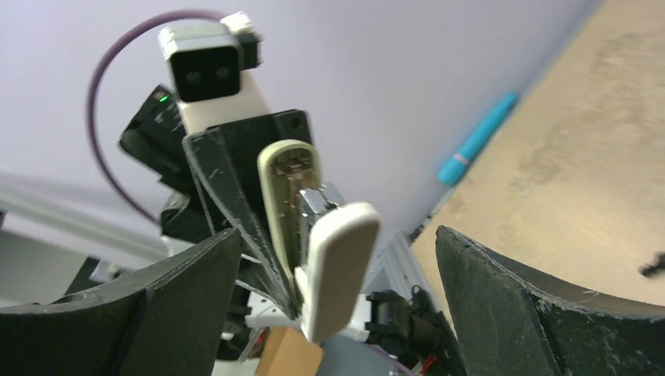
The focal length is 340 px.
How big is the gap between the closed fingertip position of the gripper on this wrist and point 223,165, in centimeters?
9.7

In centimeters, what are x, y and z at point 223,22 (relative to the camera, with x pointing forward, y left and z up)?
(20.9, 7.1, 10.5)

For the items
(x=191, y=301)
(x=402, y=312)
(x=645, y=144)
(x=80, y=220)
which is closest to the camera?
(x=191, y=301)

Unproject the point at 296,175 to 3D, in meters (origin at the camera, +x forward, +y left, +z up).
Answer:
(0.162, 0.020, 0.008)

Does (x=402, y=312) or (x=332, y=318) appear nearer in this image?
(x=332, y=318)

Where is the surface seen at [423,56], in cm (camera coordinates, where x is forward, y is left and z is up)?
(66.6, -16.7, 26.7)

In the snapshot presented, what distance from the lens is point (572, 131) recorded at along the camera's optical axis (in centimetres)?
53.9

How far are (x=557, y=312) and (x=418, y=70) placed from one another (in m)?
0.68

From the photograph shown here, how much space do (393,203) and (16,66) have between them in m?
0.76

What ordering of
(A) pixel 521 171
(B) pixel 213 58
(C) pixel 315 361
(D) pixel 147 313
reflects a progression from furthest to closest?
(C) pixel 315 361, (A) pixel 521 171, (B) pixel 213 58, (D) pixel 147 313

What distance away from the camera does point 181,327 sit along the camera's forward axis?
0.09m

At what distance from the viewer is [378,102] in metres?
0.70

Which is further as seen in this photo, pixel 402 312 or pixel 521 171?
pixel 521 171

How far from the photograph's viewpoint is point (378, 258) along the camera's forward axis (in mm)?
885

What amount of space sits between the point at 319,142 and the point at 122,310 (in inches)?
26.31

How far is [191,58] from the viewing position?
0.639ft

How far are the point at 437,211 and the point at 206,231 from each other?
22.28 inches

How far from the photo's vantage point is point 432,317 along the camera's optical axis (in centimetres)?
62.5

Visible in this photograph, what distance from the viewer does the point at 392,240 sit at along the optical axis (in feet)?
2.84

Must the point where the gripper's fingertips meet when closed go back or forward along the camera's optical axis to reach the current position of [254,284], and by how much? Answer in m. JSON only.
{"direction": "forward", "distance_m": 0.065}

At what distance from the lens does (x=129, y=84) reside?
612 millimetres

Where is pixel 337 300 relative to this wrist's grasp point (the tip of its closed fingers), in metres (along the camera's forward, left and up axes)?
(0.000, -0.001, -0.021)

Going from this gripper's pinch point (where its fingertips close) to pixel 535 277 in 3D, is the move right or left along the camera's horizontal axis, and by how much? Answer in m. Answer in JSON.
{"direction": "right", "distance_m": 0.053}

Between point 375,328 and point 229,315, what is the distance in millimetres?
222

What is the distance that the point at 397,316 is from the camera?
542mm

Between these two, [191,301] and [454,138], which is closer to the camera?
[191,301]

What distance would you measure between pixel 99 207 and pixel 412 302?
68.7 centimetres
